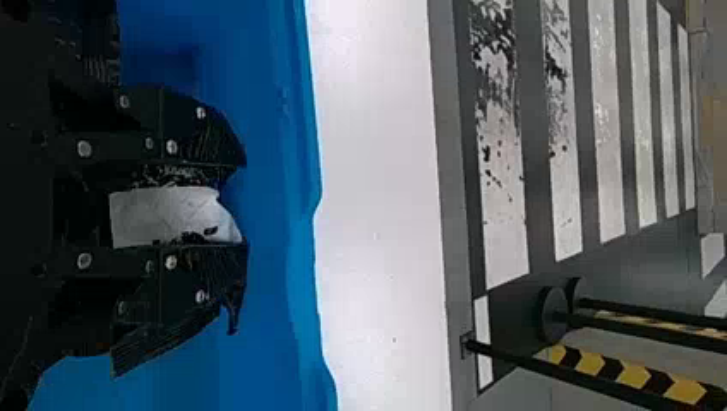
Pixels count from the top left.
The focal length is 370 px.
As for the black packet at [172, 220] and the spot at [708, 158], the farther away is the spot at [708, 158].
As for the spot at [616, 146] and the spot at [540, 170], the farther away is the spot at [616, 146].
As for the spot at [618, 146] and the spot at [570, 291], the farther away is the spot at [618, 146].
